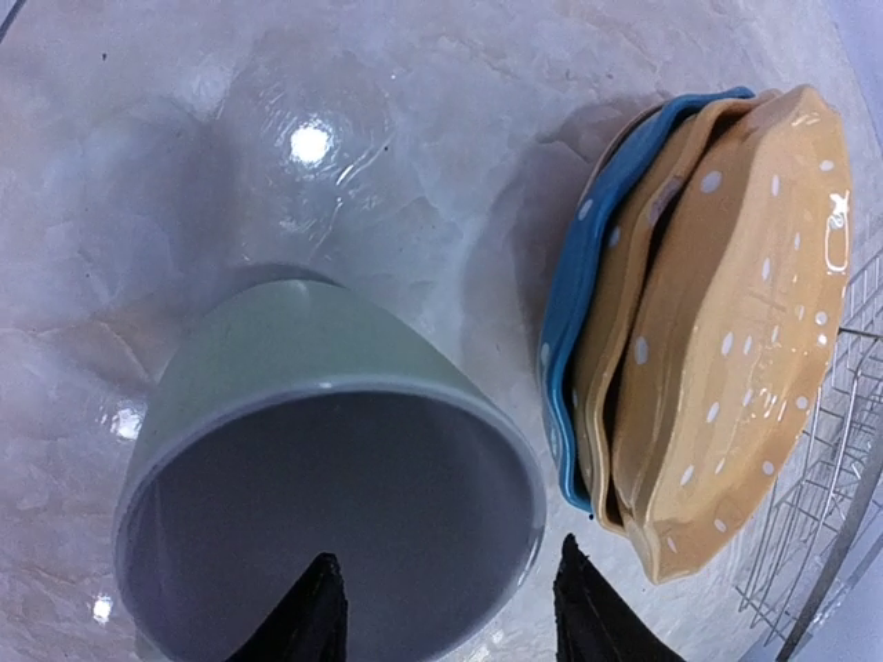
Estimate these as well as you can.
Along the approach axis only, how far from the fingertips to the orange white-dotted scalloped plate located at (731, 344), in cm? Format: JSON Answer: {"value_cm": 6.6}
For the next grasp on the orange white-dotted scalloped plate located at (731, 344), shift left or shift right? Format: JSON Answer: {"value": "right"}
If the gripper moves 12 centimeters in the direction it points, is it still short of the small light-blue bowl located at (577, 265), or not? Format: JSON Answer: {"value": false}
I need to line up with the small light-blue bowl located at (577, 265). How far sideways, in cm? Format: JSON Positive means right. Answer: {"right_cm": 3.9}
